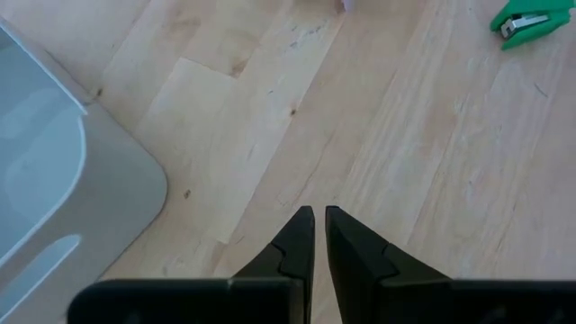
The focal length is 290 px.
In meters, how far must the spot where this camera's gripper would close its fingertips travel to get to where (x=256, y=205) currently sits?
0.073

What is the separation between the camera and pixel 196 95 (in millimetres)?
196

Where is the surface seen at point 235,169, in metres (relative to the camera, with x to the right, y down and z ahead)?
(-0.034, 0.003, 0.182)

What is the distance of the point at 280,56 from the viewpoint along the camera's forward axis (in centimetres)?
19.8

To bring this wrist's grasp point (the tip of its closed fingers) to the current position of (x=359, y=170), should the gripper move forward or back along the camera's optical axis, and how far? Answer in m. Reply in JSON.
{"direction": "forward", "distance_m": 0.067}

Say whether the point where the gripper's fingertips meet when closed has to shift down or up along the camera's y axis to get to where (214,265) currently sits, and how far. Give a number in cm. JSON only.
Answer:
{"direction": "down", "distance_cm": 3.9}

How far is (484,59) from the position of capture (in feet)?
0.612

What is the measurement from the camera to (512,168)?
0.170 metres

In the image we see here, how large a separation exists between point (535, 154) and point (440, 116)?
2.28 inches

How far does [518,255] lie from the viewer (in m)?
0.159

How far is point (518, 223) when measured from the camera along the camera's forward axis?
16.2 cm

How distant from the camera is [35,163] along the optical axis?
194mm

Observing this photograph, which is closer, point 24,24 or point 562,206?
point 562,206

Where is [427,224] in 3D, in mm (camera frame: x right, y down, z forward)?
(79, 34, 166)

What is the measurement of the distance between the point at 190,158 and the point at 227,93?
5.0 centimetres

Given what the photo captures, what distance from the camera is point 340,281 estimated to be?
84 millimetres

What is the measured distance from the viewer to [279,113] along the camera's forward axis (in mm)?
188

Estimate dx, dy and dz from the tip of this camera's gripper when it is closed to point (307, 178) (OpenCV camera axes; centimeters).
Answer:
(0.0, -1.1, 6.8)

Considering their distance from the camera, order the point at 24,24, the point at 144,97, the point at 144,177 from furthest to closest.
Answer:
1. the point at 24,24
2. the point at 144,97
3. the point at 144,177

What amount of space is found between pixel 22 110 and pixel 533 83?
0.342 m

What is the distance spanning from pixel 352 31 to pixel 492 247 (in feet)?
0.523

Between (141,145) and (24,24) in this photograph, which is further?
(24,24)

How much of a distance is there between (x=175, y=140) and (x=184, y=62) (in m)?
0.057

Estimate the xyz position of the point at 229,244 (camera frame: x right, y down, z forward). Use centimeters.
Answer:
(-3.6, 4.7, 17.2)

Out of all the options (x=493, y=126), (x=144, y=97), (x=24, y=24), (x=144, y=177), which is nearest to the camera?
(x=144, y=177)

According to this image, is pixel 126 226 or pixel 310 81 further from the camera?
pixel 310 81

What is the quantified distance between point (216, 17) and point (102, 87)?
95 millimetres
